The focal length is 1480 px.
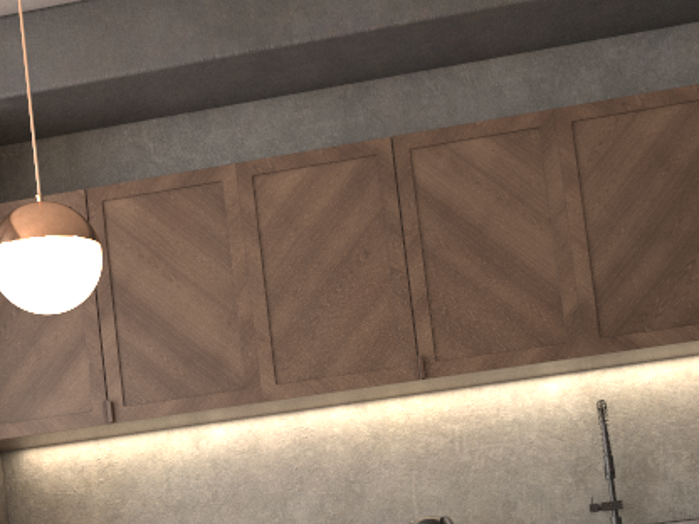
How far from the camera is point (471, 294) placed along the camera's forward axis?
5162mm

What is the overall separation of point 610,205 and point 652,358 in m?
0.58

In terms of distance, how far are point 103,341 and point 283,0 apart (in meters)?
1.35

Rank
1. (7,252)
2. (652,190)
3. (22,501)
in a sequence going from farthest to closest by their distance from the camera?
(22,501) > (652,190) > (7,252)

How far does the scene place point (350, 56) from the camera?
5479mm

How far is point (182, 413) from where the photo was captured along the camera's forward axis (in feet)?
17.2

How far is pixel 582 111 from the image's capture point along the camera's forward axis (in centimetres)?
522

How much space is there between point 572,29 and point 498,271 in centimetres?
96

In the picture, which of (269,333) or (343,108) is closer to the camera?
(269,333)

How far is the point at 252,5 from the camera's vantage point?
5.36m

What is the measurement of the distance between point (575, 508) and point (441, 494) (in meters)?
0.49

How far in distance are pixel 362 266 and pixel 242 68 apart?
85 centimetres

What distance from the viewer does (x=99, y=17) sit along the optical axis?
214 inches

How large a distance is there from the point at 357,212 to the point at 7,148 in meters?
1.54

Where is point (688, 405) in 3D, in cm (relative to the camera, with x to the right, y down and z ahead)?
(121, 51, 530)

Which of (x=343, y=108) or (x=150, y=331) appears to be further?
(x=343, y=108)

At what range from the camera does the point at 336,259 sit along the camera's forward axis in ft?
17.3

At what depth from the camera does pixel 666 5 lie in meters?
5.38

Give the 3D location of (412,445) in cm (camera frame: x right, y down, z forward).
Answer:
(23, 68, 544)

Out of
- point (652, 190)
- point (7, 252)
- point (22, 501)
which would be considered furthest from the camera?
point (22, 501)

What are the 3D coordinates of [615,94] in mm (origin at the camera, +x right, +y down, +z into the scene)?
(969, -598, 5573)

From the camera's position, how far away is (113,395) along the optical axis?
5.31 metres

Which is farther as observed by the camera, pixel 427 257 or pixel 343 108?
pixel 343 108
